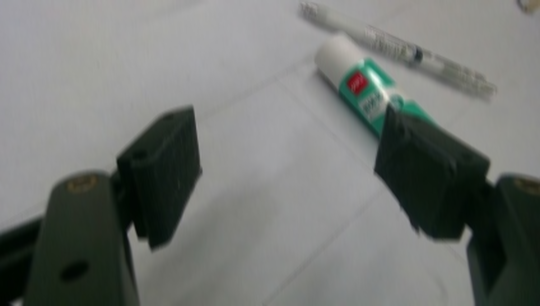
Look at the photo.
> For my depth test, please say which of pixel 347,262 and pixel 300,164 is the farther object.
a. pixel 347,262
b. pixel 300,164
b
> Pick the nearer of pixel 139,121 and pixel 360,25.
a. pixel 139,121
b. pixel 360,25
a
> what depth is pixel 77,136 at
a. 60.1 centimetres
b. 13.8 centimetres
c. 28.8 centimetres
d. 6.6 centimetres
b
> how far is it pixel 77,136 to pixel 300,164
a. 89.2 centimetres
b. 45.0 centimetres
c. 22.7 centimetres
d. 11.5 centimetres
d
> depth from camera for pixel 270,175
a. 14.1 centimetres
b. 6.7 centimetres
a
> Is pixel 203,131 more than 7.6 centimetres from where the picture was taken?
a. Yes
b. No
a
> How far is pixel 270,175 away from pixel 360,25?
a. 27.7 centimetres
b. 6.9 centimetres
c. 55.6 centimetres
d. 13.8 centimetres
d
